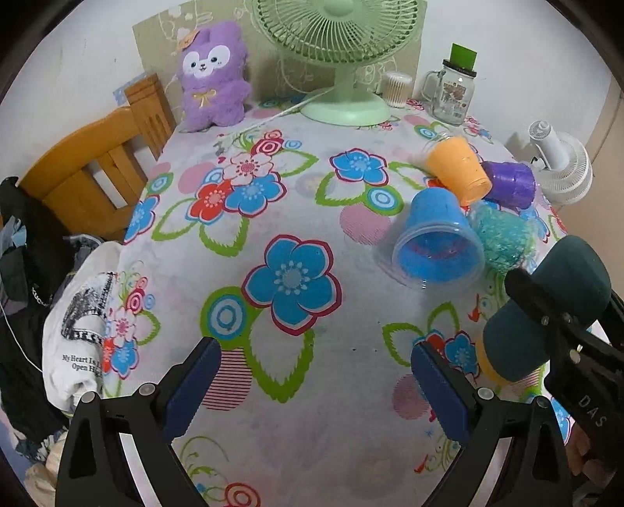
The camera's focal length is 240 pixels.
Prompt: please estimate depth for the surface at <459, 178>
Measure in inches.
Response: 9.1

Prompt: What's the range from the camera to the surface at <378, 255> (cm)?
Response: 22.5

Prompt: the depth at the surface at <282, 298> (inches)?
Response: 8.1

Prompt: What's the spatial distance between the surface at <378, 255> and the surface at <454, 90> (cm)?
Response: 41.5

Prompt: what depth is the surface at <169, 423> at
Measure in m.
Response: 0.056

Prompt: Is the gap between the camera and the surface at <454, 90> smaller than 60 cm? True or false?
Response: true

